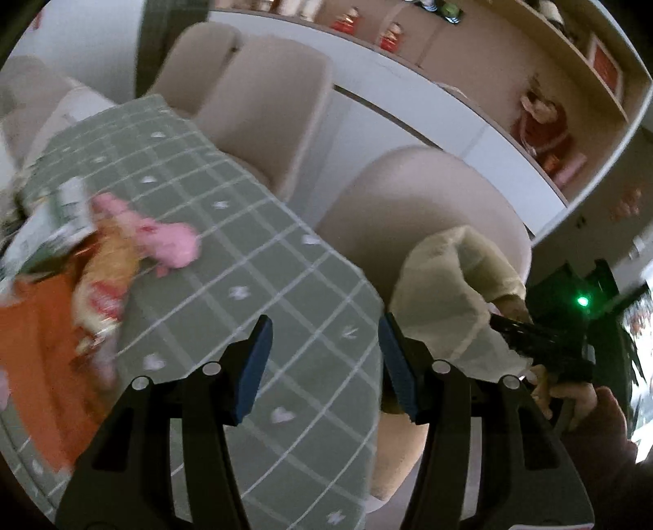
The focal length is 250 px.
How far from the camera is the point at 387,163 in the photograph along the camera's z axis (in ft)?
1.039

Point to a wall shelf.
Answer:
[571, 135]

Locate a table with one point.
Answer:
(245, 261)

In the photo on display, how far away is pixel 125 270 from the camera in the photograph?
14.4 centimetres

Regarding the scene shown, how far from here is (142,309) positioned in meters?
0.166

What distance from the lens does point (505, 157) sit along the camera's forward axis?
1.955ft

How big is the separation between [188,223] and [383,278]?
0.277 metres

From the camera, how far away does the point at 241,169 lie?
0.981 feet

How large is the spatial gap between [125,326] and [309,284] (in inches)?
7.00

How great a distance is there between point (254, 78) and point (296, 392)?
83.2cm

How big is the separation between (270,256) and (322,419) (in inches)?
6.28

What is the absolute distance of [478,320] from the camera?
0.681 feet

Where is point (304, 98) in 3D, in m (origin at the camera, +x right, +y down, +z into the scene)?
(-0.057, -0.470, 0.614)

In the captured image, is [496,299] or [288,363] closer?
[288,363]

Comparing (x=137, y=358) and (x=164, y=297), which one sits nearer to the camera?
(x=137, y=358)

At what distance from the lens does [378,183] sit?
12.58 inches

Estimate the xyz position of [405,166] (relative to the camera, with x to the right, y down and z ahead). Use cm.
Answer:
(11.1, -12.8, 31.2)

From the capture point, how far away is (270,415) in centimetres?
16.2

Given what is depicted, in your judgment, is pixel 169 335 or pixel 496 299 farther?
pixel 496 299
